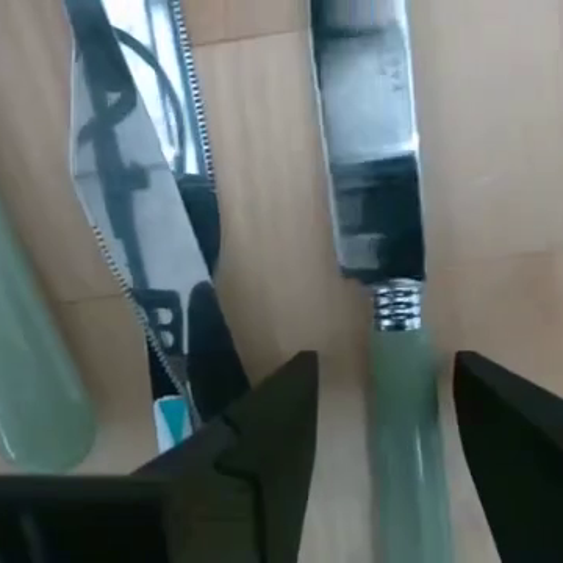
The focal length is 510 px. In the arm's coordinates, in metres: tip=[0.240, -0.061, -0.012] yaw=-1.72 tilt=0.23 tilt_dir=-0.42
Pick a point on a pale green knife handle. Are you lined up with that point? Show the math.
Pale green knife handle: pixel (399, 432)
Where the gripper would land: (384, 369)
Error right in the picture ≈ 0.003 m
Error up in the picture ≈ -0.012 m
Picture right, in the arm's axes = (cos(yaw), sin(yaw)) = (cos(-1.72), sin(-1.72)) = (-0.149, -0.989)
Picture up, in the arm's axes = (-sin(yaw), cos(yaw)) = (0.989, -0.149)
Move = error right · picture right + error up · picture up = 0.003 · (-0.149, -0.989) + (-0.012) · (0.989, -0.149) = (-0.012, -0.001) m
New position = tip + move = (0.240, -0.061) + (-0.012, -0.001) = (0.228, -0.062) m
Distance to move = √((-0.012)² + (-0.001)²) = 0.012 m
Lined up (within 0.02 m)? 0.012 < 0.02, so yes
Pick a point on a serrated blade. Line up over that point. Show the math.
Serrated blade: pixel (132, 202)
Where the gripper would land: (384, 369)
Error right in the picture ≈ -0.050 m
Error up in the picture ≈ 0.036 m
Picture right, in the arm's axes = (cos(yaw), sin(yaw)) = (cos(-1.72), sin(-1.72)) = (-0.149, -0.989)
Picture up, in the arm's axes = (-sin(yaw), cos(yaw)) = (0.989, -0.149)
Move = error right · picture right + error up · picture up = -0.050 · (-0.149, -0.989) + 0.036 · (0.989, -0.149) = (0.043, 0.044) m
New position = tip + move = (0.240, -0.061) + (0.043, 0.044) = (0.283, -0.017) m
Distance to move = √(0.043² + 0.044²) = 0.062 m
Lined up already (within 0.02 m)? 0.062 ≥ 0.02, so no
